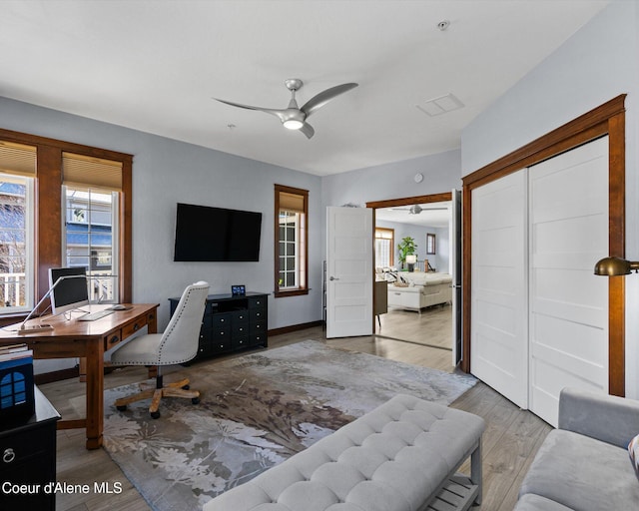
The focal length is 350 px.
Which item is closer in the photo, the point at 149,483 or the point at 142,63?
the point at 149,483

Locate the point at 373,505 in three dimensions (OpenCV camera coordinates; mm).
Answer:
(182, 835, 1158)

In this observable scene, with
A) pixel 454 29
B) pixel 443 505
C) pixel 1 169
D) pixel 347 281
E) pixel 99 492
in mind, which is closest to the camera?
pixel 443 505

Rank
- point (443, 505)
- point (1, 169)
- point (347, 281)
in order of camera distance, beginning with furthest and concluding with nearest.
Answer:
point (347, 281) > point (1, 169) > point (443, 505)

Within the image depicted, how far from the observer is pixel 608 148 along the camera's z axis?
6.77 ft

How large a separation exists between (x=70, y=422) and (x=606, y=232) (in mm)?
3670

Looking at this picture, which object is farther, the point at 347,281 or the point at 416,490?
the point at 347,281

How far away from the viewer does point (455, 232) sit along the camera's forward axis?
4.02m

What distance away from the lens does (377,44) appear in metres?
2.44

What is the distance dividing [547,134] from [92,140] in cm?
437

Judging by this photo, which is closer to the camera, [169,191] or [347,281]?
[169,191]

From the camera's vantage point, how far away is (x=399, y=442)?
1.53 m

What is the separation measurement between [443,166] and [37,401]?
487cm

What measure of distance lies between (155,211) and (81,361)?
185cm

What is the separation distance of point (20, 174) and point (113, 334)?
2.08m

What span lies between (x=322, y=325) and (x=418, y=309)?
8.60 feet

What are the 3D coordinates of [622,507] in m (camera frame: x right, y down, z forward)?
(1.01, 0.84, 1.16)

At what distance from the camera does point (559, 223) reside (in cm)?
253

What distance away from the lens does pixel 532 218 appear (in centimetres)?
282

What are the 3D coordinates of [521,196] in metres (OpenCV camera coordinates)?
(1.70, -0.50, 2.92)

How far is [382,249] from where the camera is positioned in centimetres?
1200

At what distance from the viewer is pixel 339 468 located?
1.34 metres

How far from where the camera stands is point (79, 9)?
2.09 metres
